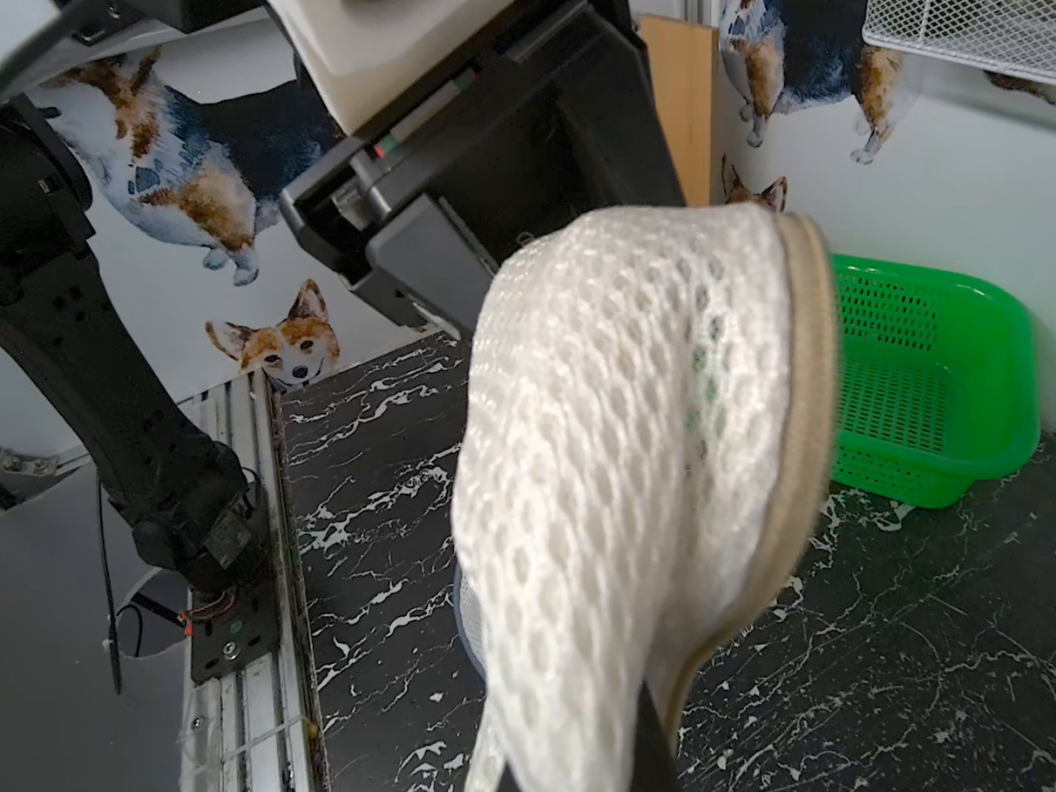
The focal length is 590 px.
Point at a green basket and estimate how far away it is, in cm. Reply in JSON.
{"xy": [937, 334], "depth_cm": 65.7}
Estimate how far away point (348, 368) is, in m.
0.881
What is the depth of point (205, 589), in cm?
54.1
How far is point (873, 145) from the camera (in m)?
0.691
